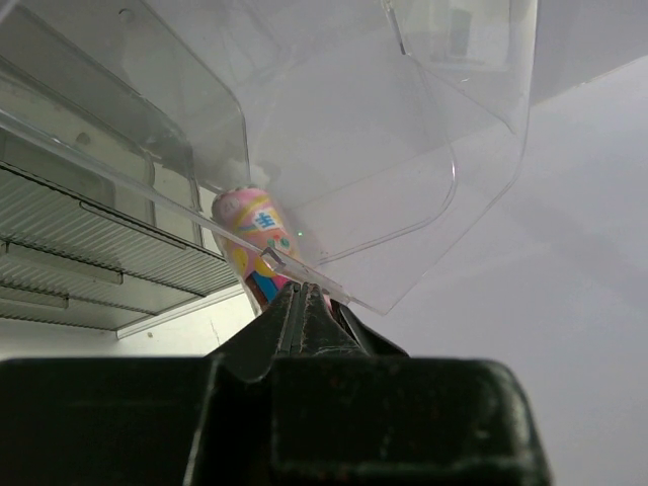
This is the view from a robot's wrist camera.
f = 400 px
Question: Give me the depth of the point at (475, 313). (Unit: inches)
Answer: ~27.5 in.

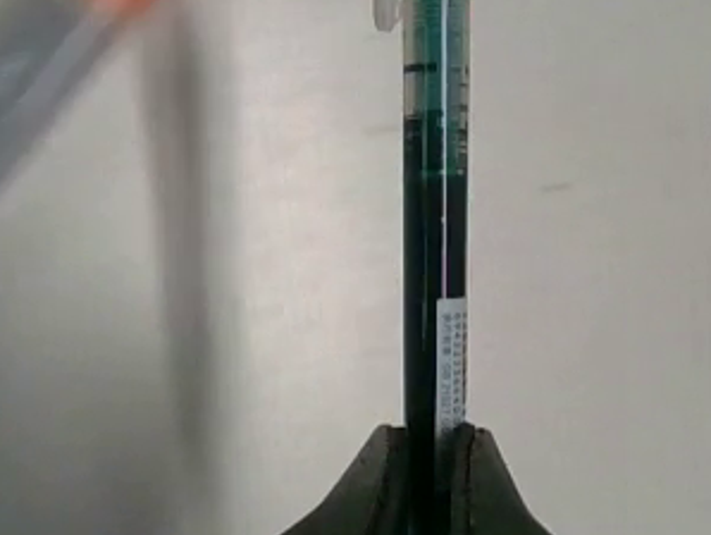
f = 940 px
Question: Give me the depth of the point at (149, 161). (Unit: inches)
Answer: ~9.3 in.

